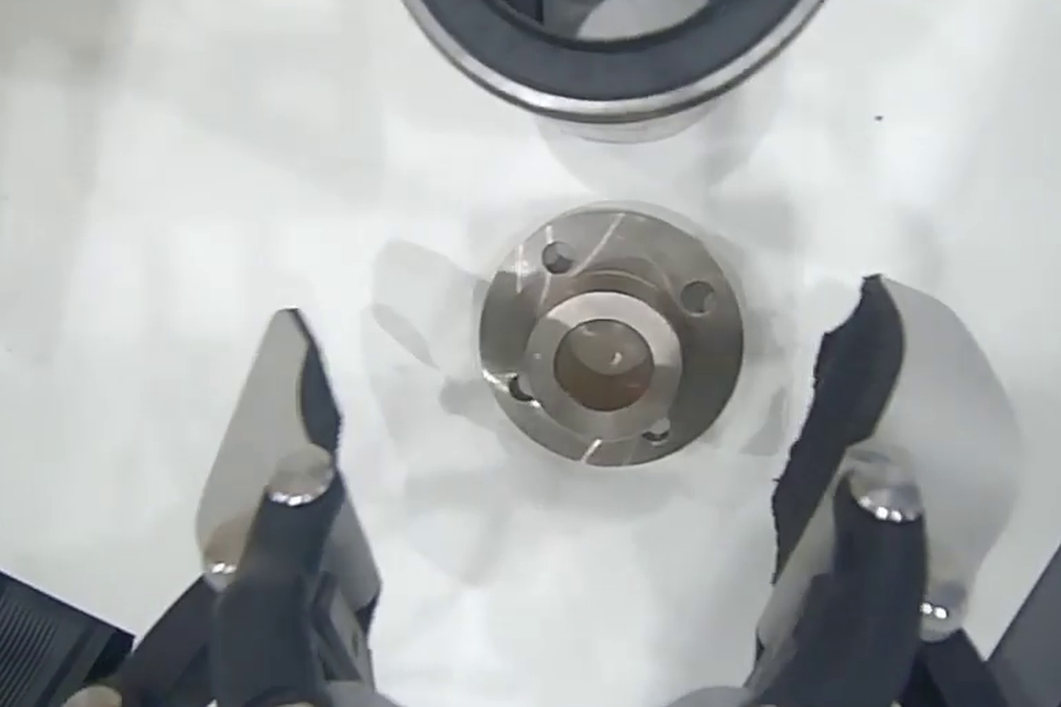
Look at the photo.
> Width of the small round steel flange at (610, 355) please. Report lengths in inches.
2.2 inches
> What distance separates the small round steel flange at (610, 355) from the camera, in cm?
13.7 centimeters
